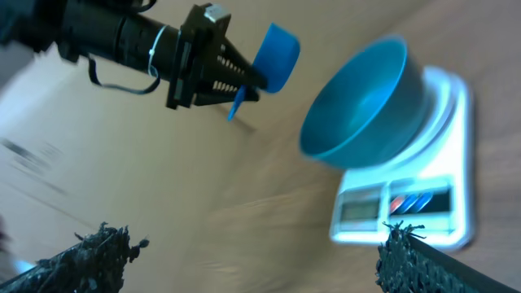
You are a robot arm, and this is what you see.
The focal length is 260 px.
Query: left/right distance from the fingertips to the scale @ 413,190
A) 151 mm right B) 151 mm left
Result: A)
Query: Give the lateral move that would center the gripper on the blue scoop @ 279,51.
A) 24 mm right B) 24 mm left
Result: A)
Query: Project the fingertip-to-round deep blue plastic bowl @ 375,127 vector onto the approach axis: how long is it?
A) 162 mm B) 99 mm
Result: A)
Query: The round deep blue plastic bowl @ 375,127 left of the gripper?
A) Yes B) No
Result: B)
Query: How far in the gripper's pointing direction does the blue scoop @ 279,51 lie beyond the fingertips?
A) 268 mm B) 134 mm
Result: A)
